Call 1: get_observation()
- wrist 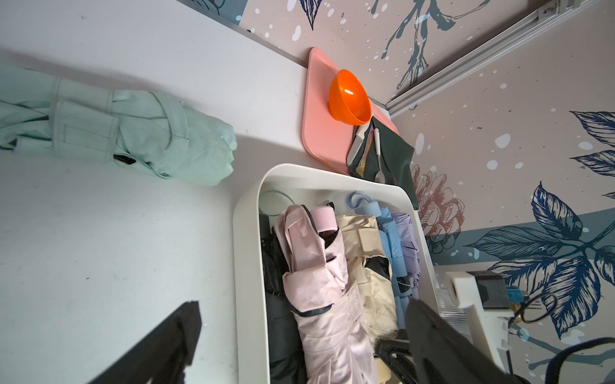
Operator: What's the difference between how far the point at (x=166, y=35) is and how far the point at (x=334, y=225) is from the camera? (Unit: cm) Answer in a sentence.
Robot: The point at (x=166, y=35) is farther by 6.1 cm.
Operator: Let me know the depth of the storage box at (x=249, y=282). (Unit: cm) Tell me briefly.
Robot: Somewhere near 20.3 cm.
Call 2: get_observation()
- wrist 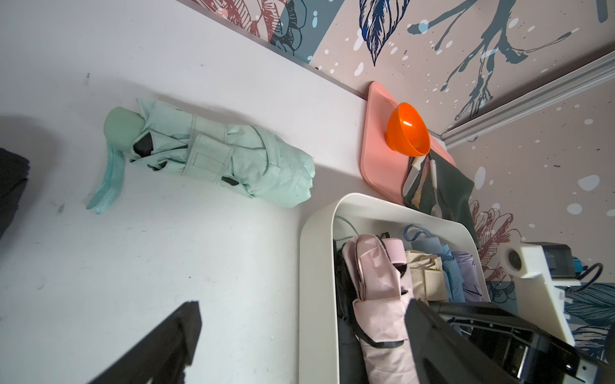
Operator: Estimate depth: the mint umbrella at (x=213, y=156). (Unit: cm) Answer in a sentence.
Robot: I'd estimate 18.9 cm.
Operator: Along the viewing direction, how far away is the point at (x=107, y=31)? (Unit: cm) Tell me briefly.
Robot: Around 22.6 cm.
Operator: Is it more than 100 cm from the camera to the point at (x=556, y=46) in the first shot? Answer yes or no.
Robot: No.
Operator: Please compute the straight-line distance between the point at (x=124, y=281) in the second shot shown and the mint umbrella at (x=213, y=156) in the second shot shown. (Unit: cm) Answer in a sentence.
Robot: They're about 12.1 cm apart.
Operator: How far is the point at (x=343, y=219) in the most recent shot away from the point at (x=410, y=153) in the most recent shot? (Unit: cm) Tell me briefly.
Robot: About 22.9 cm, straight-line.
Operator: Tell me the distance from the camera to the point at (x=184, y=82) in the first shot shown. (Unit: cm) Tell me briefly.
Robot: 27.2 cm.
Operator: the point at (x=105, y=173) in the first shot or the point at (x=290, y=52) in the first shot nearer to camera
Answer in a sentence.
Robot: It's the point at (x=105, y=173) in the first shot.
